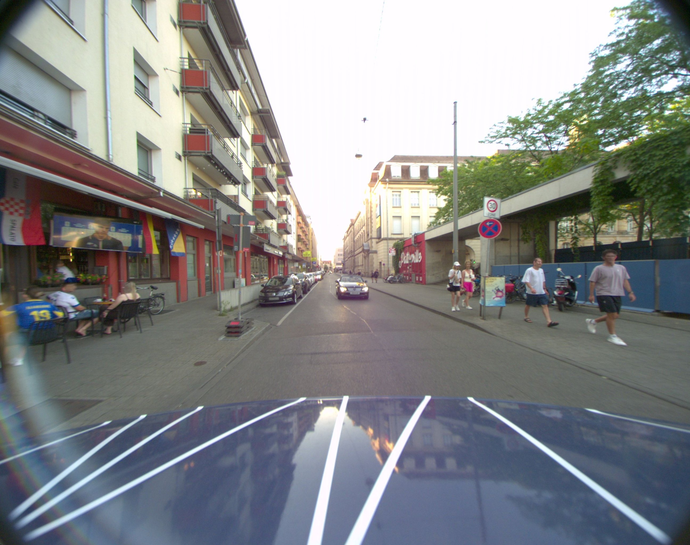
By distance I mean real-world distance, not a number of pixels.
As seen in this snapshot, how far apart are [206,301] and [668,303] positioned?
16012 millimetres

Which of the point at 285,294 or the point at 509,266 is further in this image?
the point at 509,266

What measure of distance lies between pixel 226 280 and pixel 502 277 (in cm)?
1613

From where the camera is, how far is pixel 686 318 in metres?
6.20

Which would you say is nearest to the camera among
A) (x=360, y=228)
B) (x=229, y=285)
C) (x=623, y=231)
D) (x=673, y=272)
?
(x=673, y=272)

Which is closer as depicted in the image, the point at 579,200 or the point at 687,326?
the point at 687,326

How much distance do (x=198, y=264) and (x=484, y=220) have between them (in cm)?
1245

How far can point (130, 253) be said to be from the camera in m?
7.04

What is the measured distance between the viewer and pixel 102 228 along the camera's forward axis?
657cm

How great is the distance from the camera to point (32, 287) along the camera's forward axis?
5616 millimetres

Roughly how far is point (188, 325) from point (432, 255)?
66.9 feet

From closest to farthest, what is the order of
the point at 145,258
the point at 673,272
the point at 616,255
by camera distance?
the point at 673,272, the point at 145,258, the point at 616,255

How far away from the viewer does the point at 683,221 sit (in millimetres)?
6190

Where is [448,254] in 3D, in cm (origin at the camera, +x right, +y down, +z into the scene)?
(966, -195, 2293)

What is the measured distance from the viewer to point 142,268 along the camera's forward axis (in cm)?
941

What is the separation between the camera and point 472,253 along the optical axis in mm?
45336

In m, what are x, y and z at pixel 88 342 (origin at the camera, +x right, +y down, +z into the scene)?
(-6.08, 1.59, 5.72)

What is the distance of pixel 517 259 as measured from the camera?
14371 millimetres

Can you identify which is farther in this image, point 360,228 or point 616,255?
point 360,228

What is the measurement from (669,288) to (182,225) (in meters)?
15.2

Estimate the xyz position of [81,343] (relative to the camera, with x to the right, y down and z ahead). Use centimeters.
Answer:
(-609, 158, 557)

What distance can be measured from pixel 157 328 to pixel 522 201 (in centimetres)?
1519

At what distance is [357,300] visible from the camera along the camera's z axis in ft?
44.9
